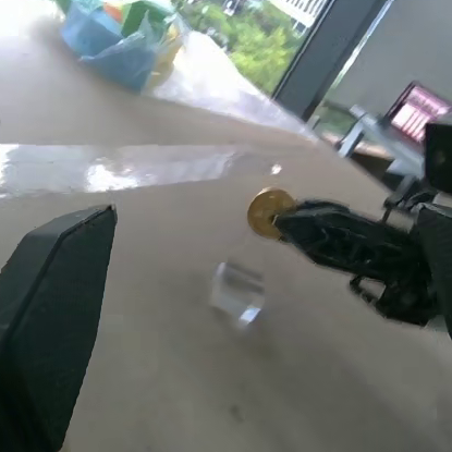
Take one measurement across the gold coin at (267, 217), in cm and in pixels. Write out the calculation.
Physical span ≈ 3.0 cm
Edges: (261, 236), (277, 188)
Span in the image = √((277 - 261)² + (236 - 188)²) = 51 px
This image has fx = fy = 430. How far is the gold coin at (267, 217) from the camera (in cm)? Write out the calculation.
Depth = focal length × physical span / span in the image = 430 × 3.0 / 51 = 25.3 cm
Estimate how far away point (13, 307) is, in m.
0.060
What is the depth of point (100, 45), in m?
0.483
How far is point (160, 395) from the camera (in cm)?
19.3
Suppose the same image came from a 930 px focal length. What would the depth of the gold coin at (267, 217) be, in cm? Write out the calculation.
Depth = focal length × physical span / span in the image = 930 × 3.0 / 51 = 54.7 cm
